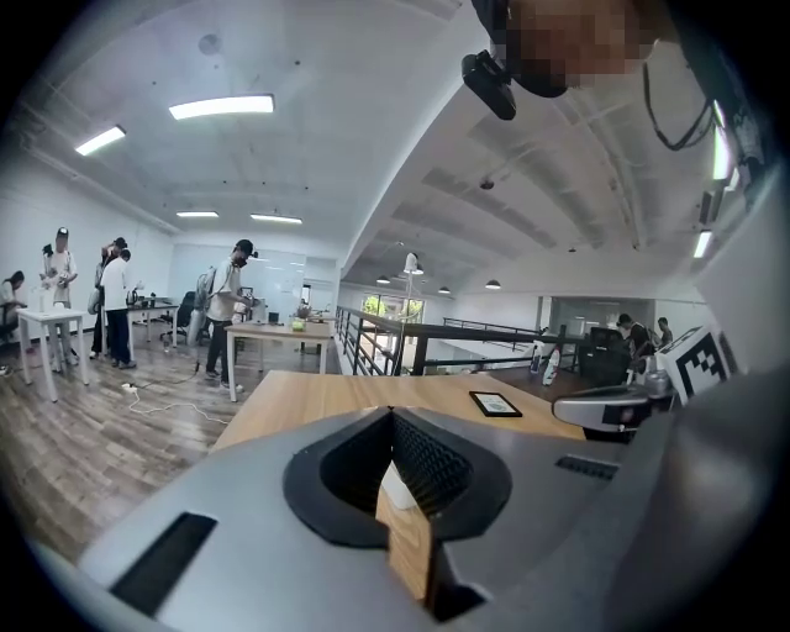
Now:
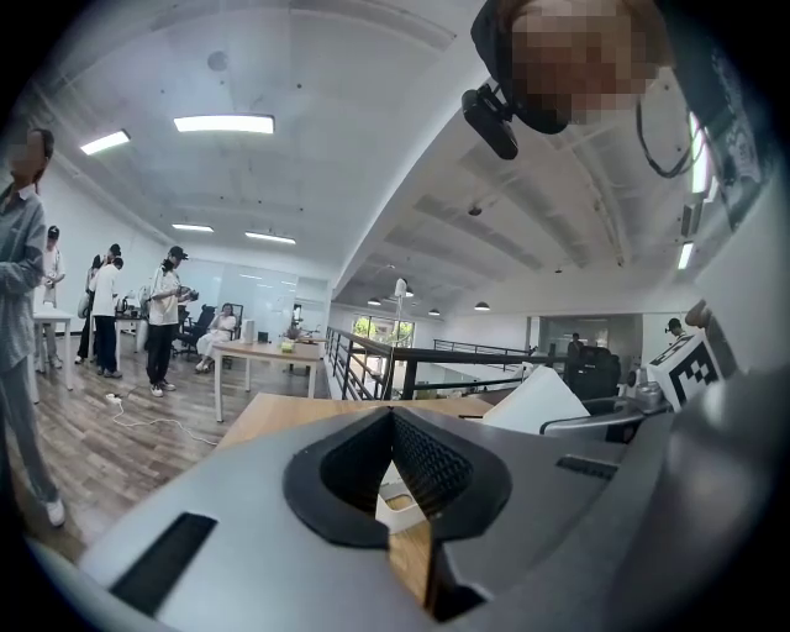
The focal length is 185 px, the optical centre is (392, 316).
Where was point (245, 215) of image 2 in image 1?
[249, 197]
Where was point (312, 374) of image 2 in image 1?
[324, 352]
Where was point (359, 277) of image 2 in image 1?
[368, 255]
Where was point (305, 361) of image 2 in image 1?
[316, 339]
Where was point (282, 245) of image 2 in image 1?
[288, 225]
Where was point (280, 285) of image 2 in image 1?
[289, 266]
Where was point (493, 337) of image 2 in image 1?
[503, 316]
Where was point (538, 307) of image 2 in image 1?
[551, 287]
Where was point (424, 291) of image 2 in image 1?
[434, 269]
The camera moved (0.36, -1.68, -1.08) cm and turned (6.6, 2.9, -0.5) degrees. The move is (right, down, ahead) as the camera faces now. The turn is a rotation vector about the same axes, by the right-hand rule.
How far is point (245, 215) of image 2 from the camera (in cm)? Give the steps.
In image 1: (249, 197)
Lens distortion: too large to triangulate
Depth ≈ 371.8 cm
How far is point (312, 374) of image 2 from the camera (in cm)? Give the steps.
In image 1: (324, 352)
Lens distortion: small
Corrected for the turn = (324, 352) rotated by (-6.6, -2.9, 0.5) degrees = (310, 375)
Parallax in x = 310 - 312 = -2 px, too small to triangulate
Depth ≈ 160.6 cm
